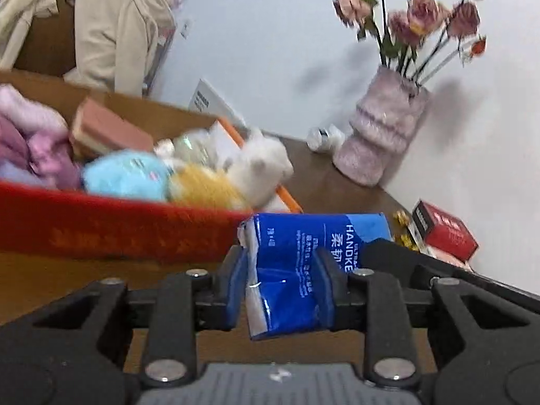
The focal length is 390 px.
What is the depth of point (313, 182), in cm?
70.0
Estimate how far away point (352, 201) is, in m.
0.70
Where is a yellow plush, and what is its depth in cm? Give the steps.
Location: (205, 188)
Opposite edges: (169, 183), (239, 190)
Apparent span = sqrt((239 - 169)^2 + (190 - 183)^2) = 70 px
True span ≈ 7.3 cm
Distance from the camera = focal length * true span / apparent span = 390 * 7.3 / 70 = 40.7 cm
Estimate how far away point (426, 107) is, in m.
0.80
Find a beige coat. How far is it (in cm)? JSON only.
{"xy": [90, 25], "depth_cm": 93.7}
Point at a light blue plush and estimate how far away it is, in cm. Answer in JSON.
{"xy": [127, 175], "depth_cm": 34.8}
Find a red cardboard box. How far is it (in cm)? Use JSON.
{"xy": [90, 225], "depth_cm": 27.4}
